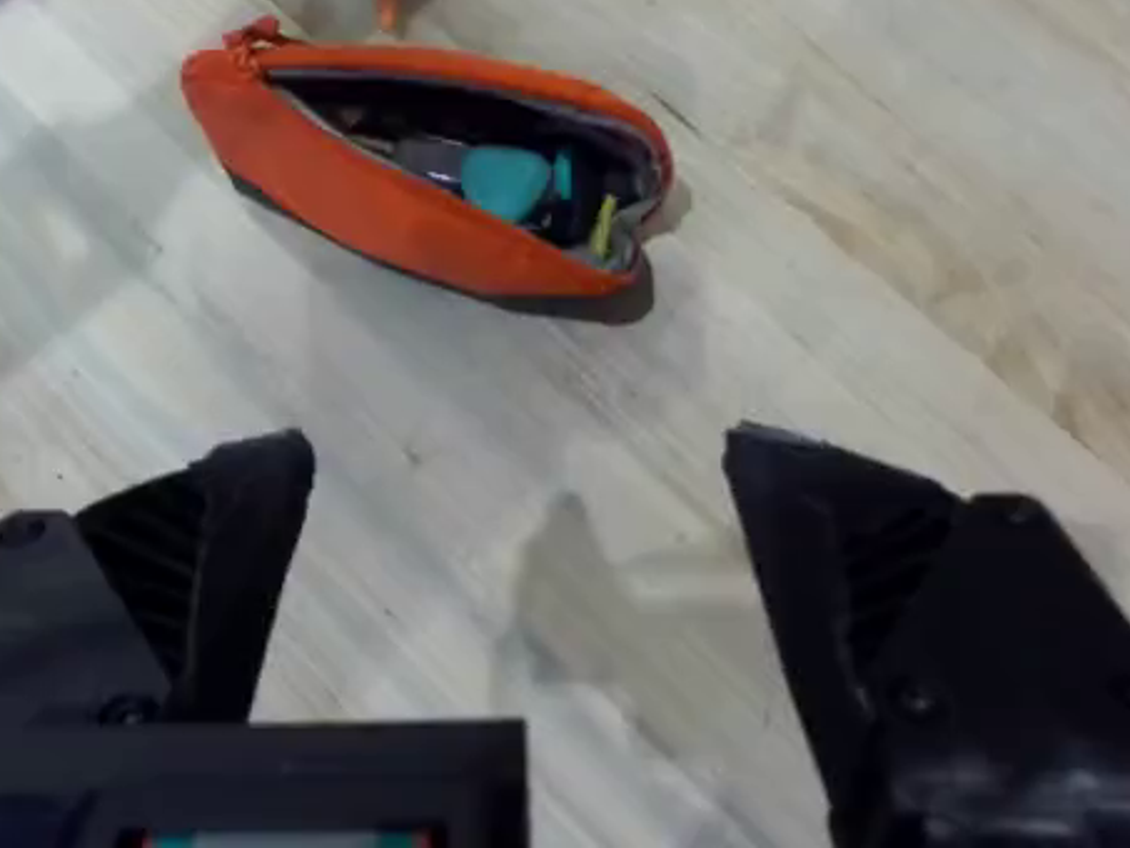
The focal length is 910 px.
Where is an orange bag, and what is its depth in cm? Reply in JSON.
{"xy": [283, 96], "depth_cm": 38.7}
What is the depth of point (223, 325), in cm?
47.8
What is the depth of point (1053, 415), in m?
0.396
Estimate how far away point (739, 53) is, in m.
0.438
